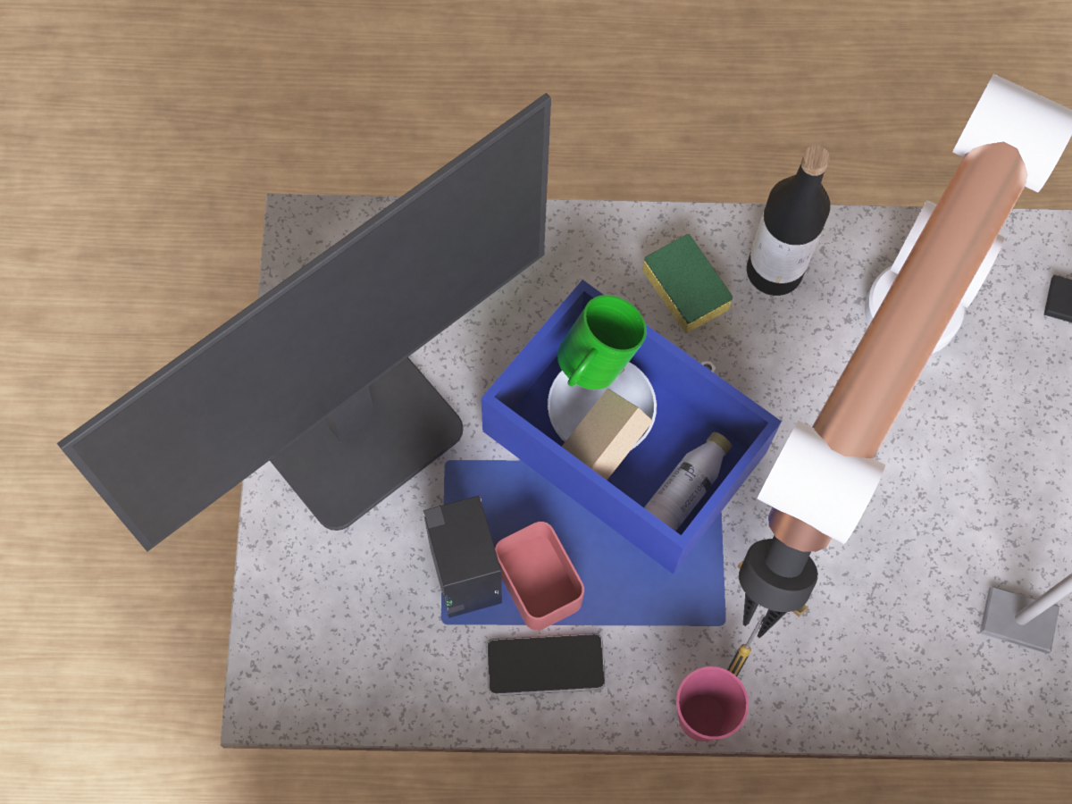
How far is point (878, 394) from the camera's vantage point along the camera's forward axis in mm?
1629

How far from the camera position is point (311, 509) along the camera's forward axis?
193.5 cm

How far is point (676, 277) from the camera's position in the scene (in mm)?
2021

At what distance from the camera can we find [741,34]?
2.963 m

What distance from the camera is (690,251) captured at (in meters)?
2.035

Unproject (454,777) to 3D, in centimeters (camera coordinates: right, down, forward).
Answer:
(-12.9, 59.5, 247.3)

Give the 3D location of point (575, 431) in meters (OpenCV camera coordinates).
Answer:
(0.048, 0.036, 1.901)

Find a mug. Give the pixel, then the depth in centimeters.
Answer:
[594,355], 182.2 centimeters

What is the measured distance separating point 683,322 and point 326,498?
50.8 centimetres

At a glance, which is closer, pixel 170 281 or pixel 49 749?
pixel 49 749

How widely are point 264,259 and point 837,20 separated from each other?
4.636 ft

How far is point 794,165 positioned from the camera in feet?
9.404

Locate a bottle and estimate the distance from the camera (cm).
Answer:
(689,481), 191.0 cm

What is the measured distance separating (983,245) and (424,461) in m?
0.724

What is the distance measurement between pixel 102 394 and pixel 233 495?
298 mm

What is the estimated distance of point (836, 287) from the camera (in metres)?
2.062

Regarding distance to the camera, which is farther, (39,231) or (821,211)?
(39,231)

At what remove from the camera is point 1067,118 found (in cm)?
166.0

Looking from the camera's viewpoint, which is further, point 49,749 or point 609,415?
point 49,749
